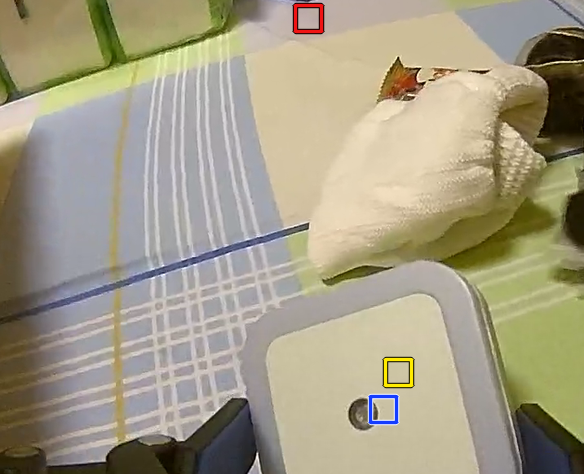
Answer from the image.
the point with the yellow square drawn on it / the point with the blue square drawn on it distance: 0.9 centimeters
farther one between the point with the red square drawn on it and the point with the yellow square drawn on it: The point with the red square drawn on it
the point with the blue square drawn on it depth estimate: 12.8 centimeters
